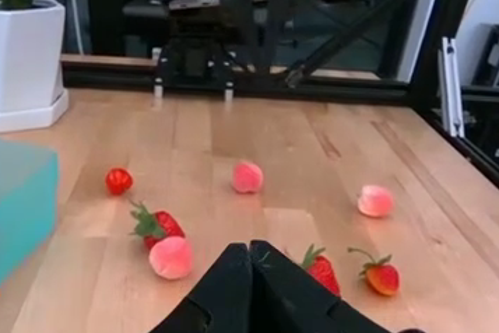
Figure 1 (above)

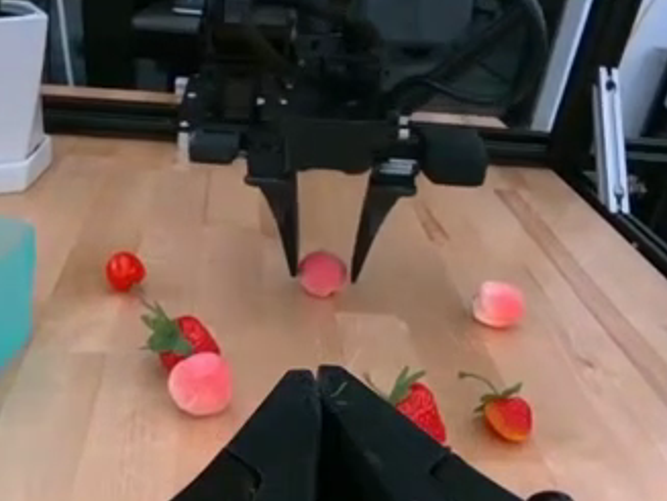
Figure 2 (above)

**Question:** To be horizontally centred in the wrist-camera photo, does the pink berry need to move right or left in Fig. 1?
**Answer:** right

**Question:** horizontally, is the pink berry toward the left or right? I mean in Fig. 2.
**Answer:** left

